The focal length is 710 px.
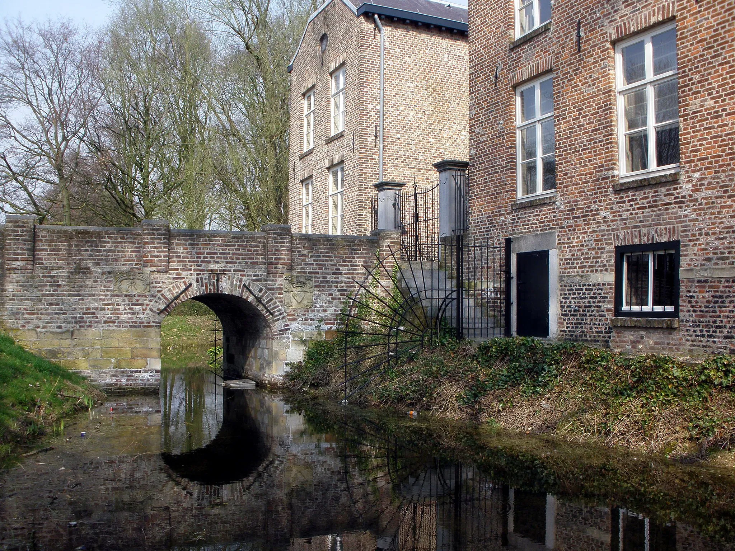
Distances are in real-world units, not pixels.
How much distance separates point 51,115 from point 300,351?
53.2ft

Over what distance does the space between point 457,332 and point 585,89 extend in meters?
4.89

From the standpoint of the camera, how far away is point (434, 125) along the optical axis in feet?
69.0

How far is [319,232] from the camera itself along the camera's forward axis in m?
23.2

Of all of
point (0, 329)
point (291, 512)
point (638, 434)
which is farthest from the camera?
point (0, 329)

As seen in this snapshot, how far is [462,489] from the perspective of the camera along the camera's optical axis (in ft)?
22.2

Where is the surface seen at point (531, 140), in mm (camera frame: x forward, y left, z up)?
(13281, -3073, 2541)

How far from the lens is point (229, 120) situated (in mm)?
27844

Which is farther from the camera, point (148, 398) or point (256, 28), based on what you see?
point (256, 28)

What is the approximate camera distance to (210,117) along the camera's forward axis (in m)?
27.8

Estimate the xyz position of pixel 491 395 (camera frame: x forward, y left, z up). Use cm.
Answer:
(1063, -187, -180)

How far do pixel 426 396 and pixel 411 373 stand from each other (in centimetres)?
88

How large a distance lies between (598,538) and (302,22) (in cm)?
2680

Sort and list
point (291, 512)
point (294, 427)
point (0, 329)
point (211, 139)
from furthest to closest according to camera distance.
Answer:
point (211, 139)
point (0, 329)
point (294, 427)
point (291, 512)

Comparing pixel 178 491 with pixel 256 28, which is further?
pixel 256 28

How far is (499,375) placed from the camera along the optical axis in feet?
35.4

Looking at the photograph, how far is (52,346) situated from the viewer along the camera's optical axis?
13.9 m

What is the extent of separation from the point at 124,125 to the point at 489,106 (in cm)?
1670

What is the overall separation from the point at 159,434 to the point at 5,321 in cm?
561

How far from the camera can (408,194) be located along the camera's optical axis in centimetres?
2008

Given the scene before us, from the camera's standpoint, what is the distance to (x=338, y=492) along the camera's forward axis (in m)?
6.73

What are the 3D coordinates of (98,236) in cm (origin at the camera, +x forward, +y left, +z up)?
(1423, 540, 78)
